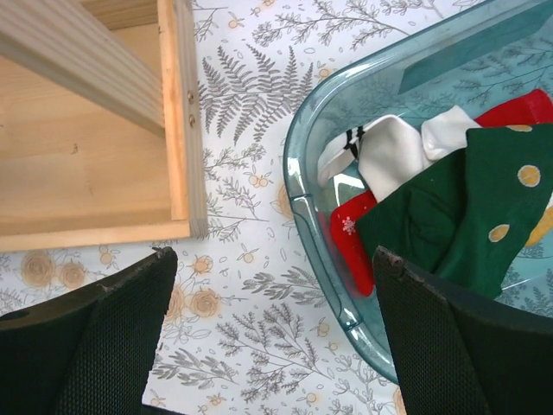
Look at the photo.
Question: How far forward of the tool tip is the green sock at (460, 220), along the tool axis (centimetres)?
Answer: 6.9 cm

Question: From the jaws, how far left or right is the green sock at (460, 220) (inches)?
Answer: 5.2 in to the right

